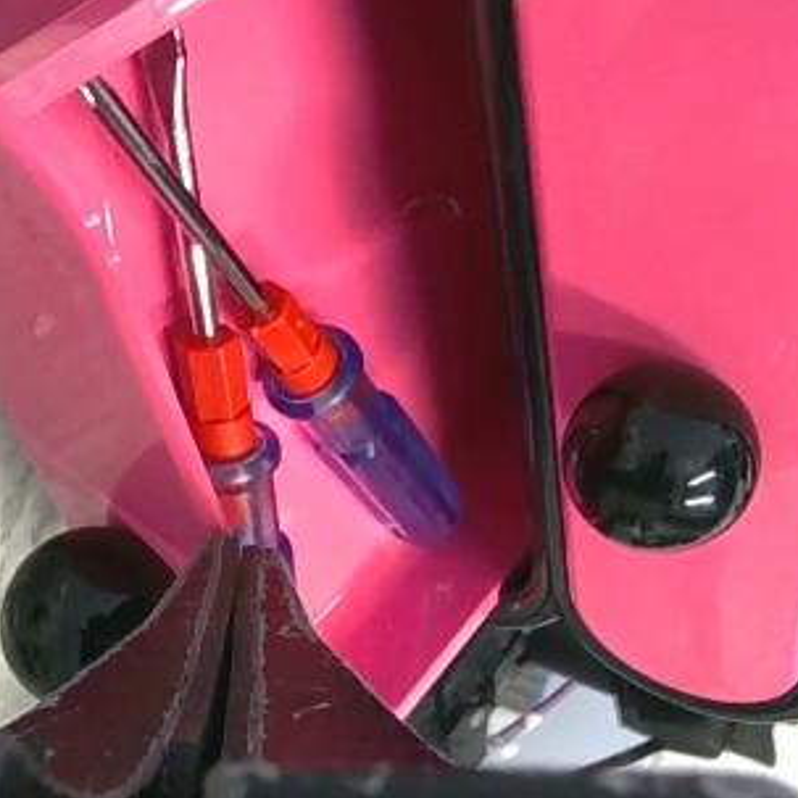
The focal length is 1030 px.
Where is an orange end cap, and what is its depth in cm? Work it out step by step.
Pixel: (212, 362)
Edge pixels: (208, 340), (224, 460)
Apparent size = sqrt((224 - 208)^2 + (460 - 340)^2) = 121 px
Physical size ≈ 2.1 cm
Distance from the camera = focal length * physical size / apparent size = 1030 * 2.1 / 121 = 17.9 cm
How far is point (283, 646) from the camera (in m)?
0.10
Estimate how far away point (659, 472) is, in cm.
15.7
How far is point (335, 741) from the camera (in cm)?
8.0
